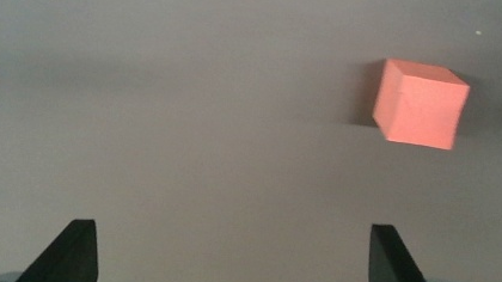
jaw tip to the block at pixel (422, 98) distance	28.0 cm
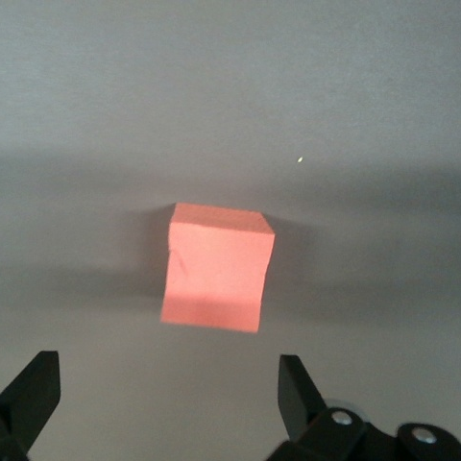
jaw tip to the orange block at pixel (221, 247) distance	7.3 cm
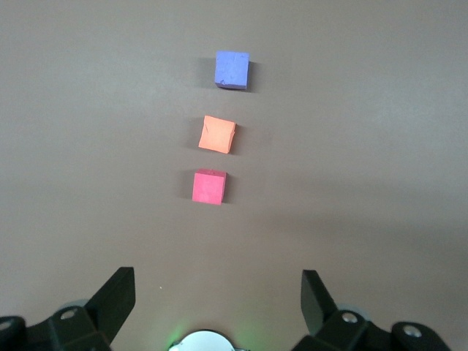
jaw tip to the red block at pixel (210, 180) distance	41.5 cm
